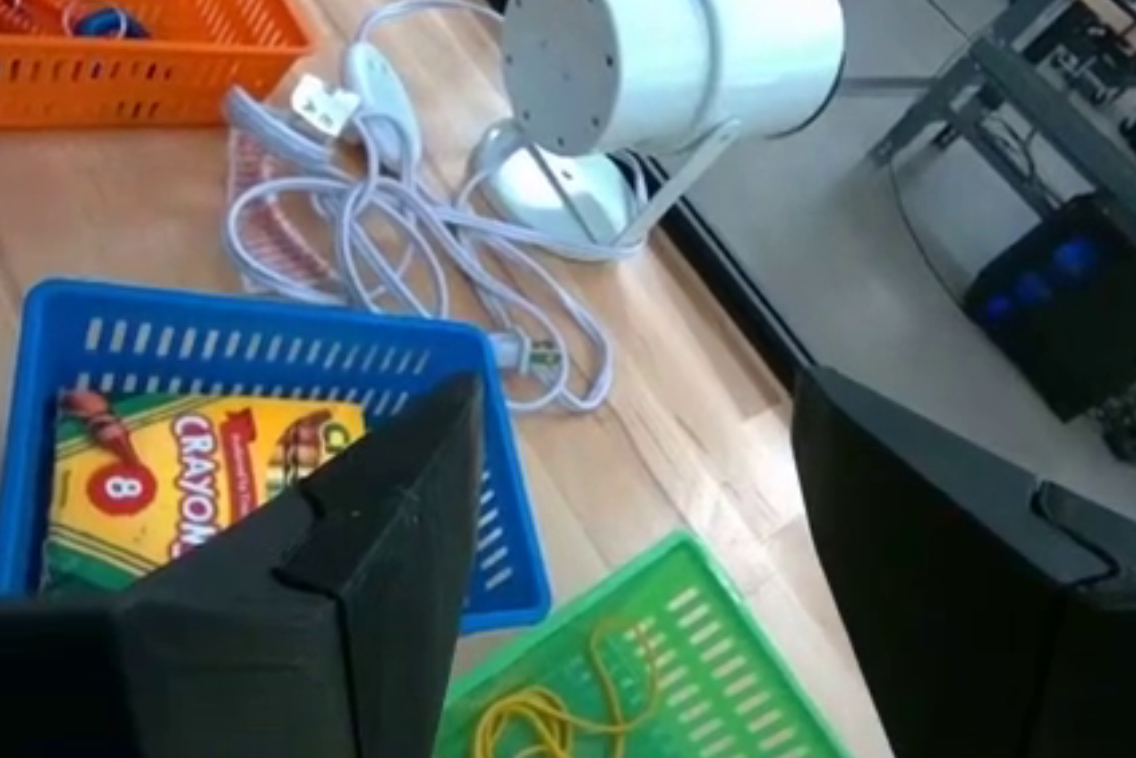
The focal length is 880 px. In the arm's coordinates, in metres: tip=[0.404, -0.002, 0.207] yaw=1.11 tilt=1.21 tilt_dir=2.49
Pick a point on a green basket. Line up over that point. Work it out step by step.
Green basket: pixel (737, 710)
Where the gripper would land: below the picture
Error right in the picture ≈ 0.150 m
Error up in the picture ≈ 0.052 m
Picture right, in the arm's axes = (cos(yaw), sin(yaw)) = (cos(1.11), sin(1.11)) = (0.445, 0.896)
Picture up, in the arm's axes = (-sin(yaw), cos(yaw)) = (-0.896, 0.445)
Move = error right * picture right + error up * picture up = 0.150 * (0.445, 0.896) + 0.052 * (-0.896, 0.445) = (0.020, 0.158) m
Goal = tip + move = (0.404, -0.002) + (0.020, 0.158) = (0.424, 0.156) m
Distance to move = sqrt(0.020^2 + 0.158^2) = 0.159 m
Already lined up (within 0.02 m)? 0.159 >= 0.02, so no
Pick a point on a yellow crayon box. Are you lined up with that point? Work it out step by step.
Yellow crayon box: pixel (170, 460)
Where the gripper would land: below the picture
Error right in the picture ≈ -0.061 m
Error up in the picture ≈ 0.085 m
Picture right, in the arm's axes = (cos(yaw), sin(yaw)) = (cos(1.11), sin(1.11)) = (0.445, 0.896)
Picture up, in the arm's axes = (-sin(yaw), cos(yaw)) = (-0.896, 0.445)
Move = error right * picture right + error up * picture up = -0.061 * (0.445, 0.896) + 0.085 * (-0.896, 0.445) = (-0.103, -0.017) m
Goal = tip + move = (0.404, -0.002) + (-0.103, -0.017) = (0.301, -0.019) m
Distance to move = sqrt((-0.103)^2 + (-0.017)^2) = 0.104 m
Lined up (within 0.02 m)? 0.104 >= 0.02, so no
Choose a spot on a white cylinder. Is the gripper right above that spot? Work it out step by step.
White cylinder: pixel (672, 36)
Where the gripper would land: below the picture
Error right in the picture ≈ 0.073 m
Error up in the picture ≈ 0.284 m
Picture right, in the arm's axes = (cos(yaw), sin(yaw)) = (cos(1.11), sin(1.11)) = (0.445, 0.896)
Picture up, in the arm's axes = (-sin(yaw), cos(yaw)) = (-0.896, 0.445)
Move = error right * picture right + error up * picture up = 0.073 * (0.445, 0.896) + 0.284 * (-0.896, 0.445) = (-0.222, 0.192) m
Goal = tip + move = (0.404, -0.002) + (-0.222, 0.192) = (0.182, 0.190) m
Distance to move = sqrt((-0.222)^2 + 0.192^2) = 0.294 m
Lined up (within 0.02 m)? 0.294 >= 0.02, so no
